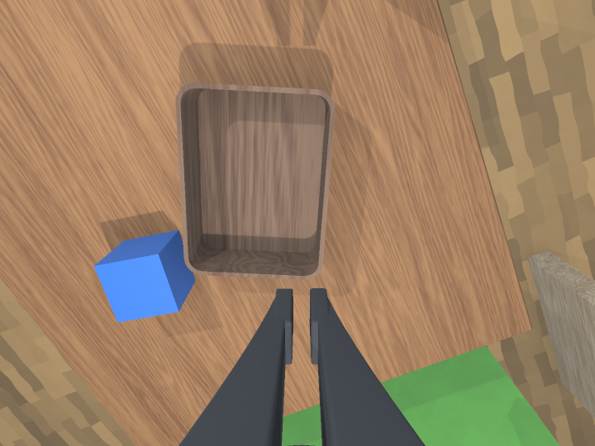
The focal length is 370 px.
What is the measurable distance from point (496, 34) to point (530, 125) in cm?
30.5

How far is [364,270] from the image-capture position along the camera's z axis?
390 millimetres

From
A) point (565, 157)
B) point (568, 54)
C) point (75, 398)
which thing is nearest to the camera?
point (568, 54)

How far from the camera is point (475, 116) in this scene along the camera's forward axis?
1178 millimetres

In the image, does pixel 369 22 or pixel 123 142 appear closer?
pixel 369 22

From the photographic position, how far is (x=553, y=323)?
1.361 m

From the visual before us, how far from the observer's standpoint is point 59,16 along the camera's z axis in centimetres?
31.1

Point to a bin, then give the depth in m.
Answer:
(254, 178), 0.354 m

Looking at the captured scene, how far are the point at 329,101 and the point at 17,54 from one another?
0.275 m

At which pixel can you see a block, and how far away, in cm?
(146, 277), 32.7 cm

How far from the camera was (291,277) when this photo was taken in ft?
1.090

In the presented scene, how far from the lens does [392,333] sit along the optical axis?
0.416 meters

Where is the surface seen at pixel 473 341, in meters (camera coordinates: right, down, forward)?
(0.200, 0.135, 0.420)

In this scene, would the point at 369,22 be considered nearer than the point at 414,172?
Yes

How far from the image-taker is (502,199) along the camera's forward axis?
127.0 cm

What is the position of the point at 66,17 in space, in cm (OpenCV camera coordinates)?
(-19.4, -17.3, 31.1)

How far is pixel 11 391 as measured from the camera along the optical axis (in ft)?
5.090

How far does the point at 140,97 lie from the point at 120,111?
2.3 centimetres

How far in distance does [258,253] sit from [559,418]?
1.877 m
